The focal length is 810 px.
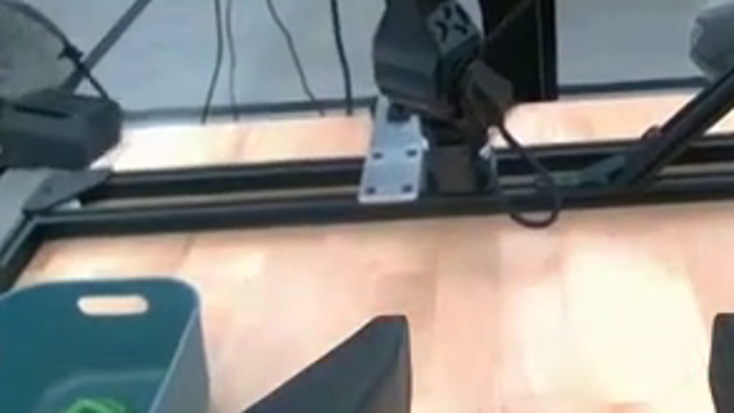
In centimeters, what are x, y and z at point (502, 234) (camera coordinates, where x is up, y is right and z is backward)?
(-2.2, 11.1, -64.9)

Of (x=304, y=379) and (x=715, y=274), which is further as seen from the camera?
(x=715, y=274)

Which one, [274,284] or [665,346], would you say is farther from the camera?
[274,284]

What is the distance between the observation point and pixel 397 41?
0.61m

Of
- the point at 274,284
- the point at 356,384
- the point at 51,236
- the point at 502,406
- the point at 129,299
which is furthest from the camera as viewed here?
the point at 51,236

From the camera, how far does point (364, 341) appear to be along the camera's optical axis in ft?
0.32

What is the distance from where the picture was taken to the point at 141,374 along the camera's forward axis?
57.3 centimetres

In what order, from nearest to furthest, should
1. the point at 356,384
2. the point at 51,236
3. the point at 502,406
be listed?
the point at 356,384 < the point at 502,406 < the point at 51,236

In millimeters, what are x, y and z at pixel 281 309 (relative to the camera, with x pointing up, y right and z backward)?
(-76, -61, -619)

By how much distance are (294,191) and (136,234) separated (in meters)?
0.14

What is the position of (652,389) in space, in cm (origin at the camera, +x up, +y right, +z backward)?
(-11.7, 18.3, -50.0)

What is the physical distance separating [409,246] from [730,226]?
25.6 centimetres

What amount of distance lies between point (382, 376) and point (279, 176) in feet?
2.16

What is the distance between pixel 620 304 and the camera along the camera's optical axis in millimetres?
564

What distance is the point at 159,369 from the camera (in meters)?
0.57

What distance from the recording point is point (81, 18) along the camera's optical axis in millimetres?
3478

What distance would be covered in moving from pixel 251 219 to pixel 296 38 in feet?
7.96

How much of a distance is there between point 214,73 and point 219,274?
7.729 feet

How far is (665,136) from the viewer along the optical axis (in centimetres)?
62.3

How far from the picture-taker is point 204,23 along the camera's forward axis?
3.35 m

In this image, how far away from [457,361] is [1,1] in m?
2.28

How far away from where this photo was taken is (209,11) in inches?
135.28

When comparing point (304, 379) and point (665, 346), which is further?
point (665, 346)
